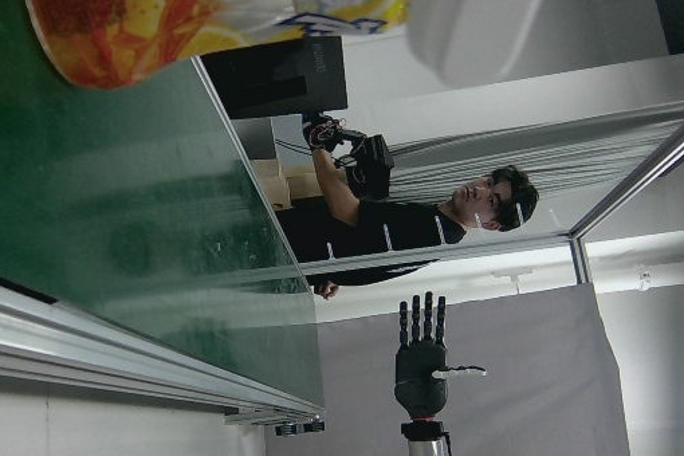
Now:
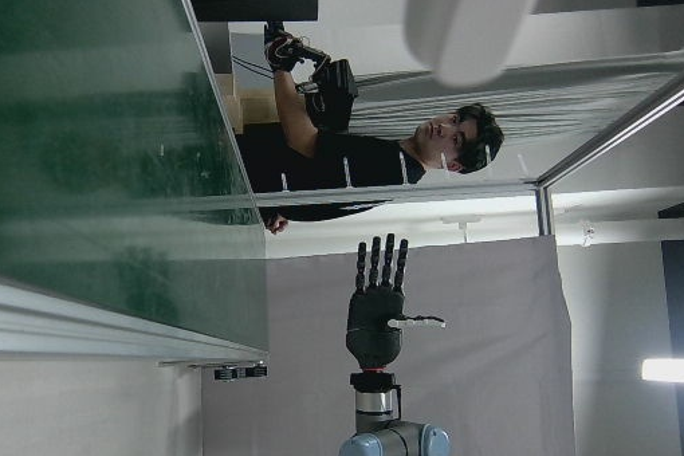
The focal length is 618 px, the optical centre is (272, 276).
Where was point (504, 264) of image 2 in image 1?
[546, 314]
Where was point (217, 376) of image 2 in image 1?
[278, 432]
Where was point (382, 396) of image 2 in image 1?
[433, 444]
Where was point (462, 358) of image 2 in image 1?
[512, 407]
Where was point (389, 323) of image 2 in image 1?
[434, 375]
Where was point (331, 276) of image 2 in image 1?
[381, 335]
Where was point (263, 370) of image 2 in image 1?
[321, 426]
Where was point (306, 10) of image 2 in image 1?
[336, 101]
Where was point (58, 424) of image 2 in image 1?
out of view
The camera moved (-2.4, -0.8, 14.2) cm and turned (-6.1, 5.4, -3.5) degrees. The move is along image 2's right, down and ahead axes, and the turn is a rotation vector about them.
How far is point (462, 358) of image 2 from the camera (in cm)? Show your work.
Match in image 1: (512, 407)
Lens distortion: small
With the camera's turn undone = (512, 407) rotated by (6.1, -5.4, 3.5) degrees = (438, 349)
Shift in x = 438 − 462 = -24 px
Pixels from centre = 438 − 272 = 166 px
Depth = (focal length × move right − pixels from centre × move ahead) / shift = (618 × (-2.4) − 166 × 14.2) / (-24) = (-1483.2 − 2357.2) / (-24) = -3840.4 / (-24) = 160.0 cm
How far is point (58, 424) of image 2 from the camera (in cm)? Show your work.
Match in image 1: out of view, so can't triangulate
Estimated depth ≈ 70.8 cm
